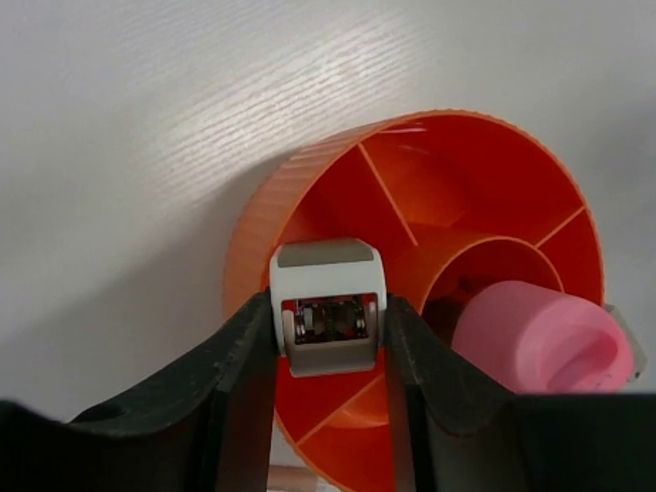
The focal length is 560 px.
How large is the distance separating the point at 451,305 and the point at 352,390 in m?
0.04

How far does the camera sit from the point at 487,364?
157 mm

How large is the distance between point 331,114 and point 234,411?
0.680ft

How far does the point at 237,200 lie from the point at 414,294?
0.400 ft

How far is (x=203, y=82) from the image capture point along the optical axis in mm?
258

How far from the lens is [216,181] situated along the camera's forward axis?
0.26 metres

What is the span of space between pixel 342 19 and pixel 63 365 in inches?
8.21

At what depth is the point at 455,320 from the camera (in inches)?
6.85

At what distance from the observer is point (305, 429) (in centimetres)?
19.1

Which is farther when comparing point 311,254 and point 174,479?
point 311,254

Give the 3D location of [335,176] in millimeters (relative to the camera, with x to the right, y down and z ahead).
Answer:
(3, -27, 215)

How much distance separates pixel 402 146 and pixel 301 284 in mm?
133

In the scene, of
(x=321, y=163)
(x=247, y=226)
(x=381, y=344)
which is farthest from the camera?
(x=247, y=226)

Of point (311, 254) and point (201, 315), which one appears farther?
point (201, 315)

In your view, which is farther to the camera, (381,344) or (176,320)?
(176,320)

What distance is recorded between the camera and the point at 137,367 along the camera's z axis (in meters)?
0.26

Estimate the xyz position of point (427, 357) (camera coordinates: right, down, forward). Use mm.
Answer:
(18, 20, 99)

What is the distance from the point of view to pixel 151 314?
260 millimetres

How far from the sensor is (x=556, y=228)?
0.22 metres

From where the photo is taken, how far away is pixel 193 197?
262mm

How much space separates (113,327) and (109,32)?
5.07 inches

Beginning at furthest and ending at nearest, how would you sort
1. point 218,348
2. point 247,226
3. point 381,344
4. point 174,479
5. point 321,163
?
point 247,226, point 321,163, point 381,344, point 218,348, point 174,479

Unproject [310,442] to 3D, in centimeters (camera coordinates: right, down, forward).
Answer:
(-0.6, 7.0, 19.9)
